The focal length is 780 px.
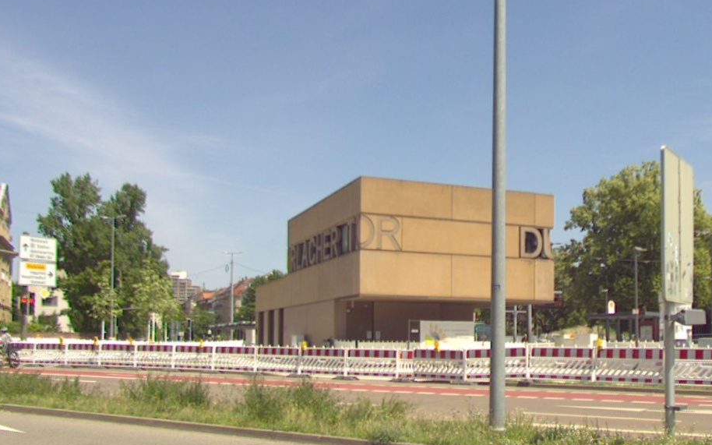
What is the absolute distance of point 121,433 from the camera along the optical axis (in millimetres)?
11572

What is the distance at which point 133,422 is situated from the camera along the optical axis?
12114 mm

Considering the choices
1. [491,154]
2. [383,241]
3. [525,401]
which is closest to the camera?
[491,154]

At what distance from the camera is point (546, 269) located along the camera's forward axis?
33785mm

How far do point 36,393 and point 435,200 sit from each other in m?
19.1

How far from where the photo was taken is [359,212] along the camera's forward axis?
31.5m

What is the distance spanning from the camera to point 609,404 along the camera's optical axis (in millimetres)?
16057

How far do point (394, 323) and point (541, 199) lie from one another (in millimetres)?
8492

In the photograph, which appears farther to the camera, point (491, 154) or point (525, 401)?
point (525, 401)

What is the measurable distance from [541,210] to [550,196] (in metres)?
0.79

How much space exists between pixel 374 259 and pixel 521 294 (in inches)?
272

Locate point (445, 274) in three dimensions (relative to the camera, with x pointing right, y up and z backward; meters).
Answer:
(3.75, -2.10, -32.31)

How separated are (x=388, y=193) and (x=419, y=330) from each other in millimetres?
7009

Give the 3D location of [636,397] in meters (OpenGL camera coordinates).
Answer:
(6.76, -4.06, -17.92)

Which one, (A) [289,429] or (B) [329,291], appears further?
(B) [329,291]

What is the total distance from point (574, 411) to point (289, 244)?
29095 mm

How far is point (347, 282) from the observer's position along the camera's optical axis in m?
32.6

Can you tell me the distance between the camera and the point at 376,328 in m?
34.8

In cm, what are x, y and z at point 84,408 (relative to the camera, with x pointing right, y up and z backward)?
(-490, -329, -1437)

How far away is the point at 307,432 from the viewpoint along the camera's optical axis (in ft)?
32.7

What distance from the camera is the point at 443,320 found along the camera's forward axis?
36.3m

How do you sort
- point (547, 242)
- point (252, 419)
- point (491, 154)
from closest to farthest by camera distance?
point (491, 154) → point (252, 419) → point (547, 242)

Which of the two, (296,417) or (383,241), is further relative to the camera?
(383,241)
